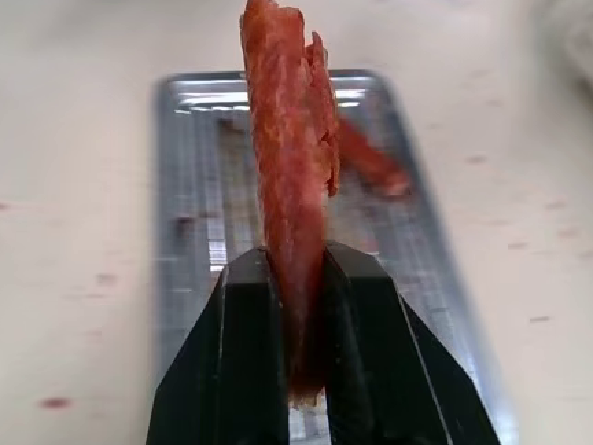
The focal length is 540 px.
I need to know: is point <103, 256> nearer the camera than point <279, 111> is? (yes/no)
no
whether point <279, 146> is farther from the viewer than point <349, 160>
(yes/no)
no
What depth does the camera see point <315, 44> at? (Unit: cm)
11.2 cm
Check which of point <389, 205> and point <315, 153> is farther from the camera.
point <389, 205>
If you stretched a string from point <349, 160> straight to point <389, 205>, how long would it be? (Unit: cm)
3.2 cm
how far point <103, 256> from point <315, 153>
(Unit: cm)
20.1 cm
